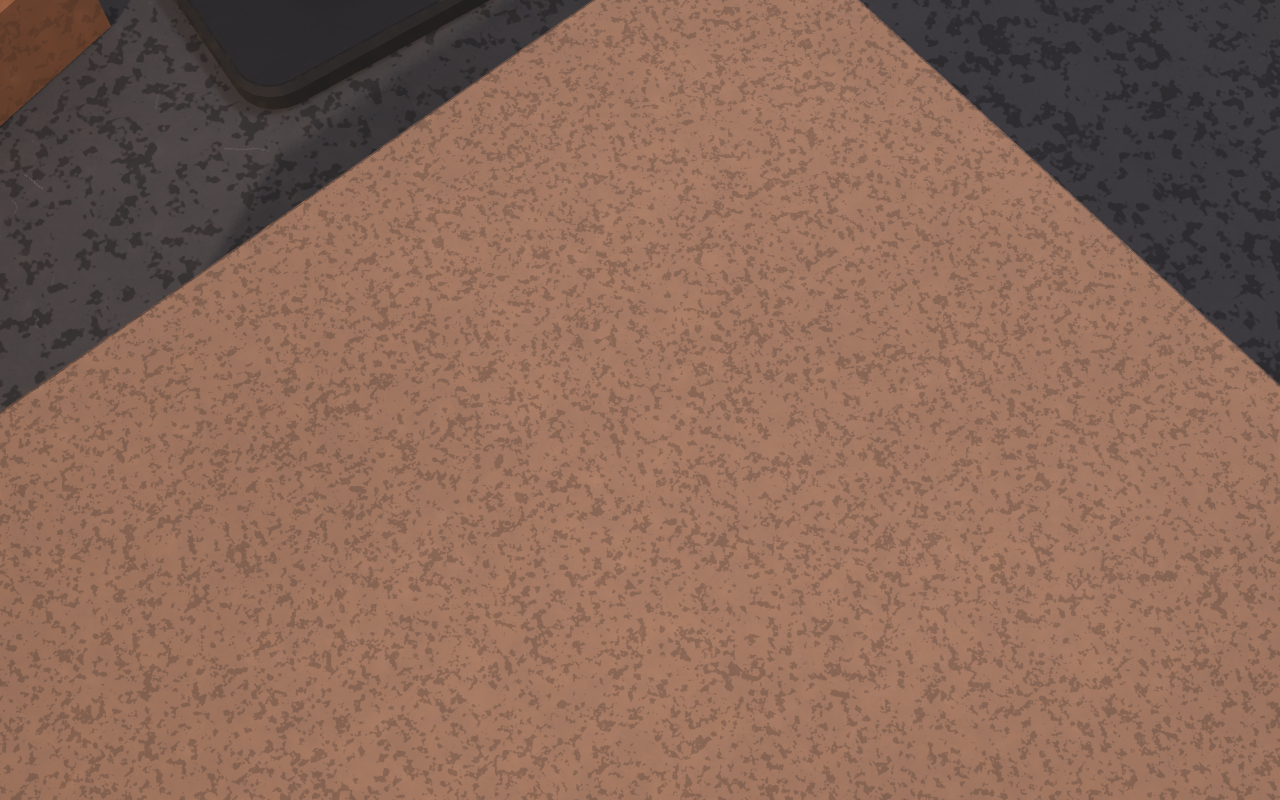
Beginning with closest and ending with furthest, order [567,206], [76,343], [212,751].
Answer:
[212,751] → [567,206] → [76,343]

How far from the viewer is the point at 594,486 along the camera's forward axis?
257 mm

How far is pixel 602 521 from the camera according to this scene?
0.837 ft

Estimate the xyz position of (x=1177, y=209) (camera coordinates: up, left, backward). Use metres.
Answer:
(0.042, -0.119, -0.360)

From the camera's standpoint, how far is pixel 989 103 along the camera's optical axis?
1.215 feet

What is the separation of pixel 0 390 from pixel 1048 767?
0.738ft

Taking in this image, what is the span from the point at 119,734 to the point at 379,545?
0.047 metres

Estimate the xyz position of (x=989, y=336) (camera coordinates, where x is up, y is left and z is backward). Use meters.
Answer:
(0.010, -0.057, -0.268)

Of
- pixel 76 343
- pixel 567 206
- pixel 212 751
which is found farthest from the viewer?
pixel 76 343

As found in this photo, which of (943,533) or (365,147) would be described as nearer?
(943,533)

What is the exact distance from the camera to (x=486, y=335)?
0.877ft

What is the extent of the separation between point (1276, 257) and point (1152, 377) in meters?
0.109

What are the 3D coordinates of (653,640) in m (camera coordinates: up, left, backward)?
(-0.037, -0.002, -0.248)

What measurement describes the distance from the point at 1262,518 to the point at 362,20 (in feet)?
0.726

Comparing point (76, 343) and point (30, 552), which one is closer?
point (30, 552)

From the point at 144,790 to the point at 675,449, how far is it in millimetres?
95

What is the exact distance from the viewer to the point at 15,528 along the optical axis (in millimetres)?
254

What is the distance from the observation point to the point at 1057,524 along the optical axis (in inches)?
10.06

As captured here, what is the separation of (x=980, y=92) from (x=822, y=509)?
0.153 meters

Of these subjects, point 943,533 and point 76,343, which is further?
point 76,343

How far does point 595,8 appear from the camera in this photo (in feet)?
0.960

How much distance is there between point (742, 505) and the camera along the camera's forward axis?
0.256 metres

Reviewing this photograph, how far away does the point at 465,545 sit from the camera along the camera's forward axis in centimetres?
25.3
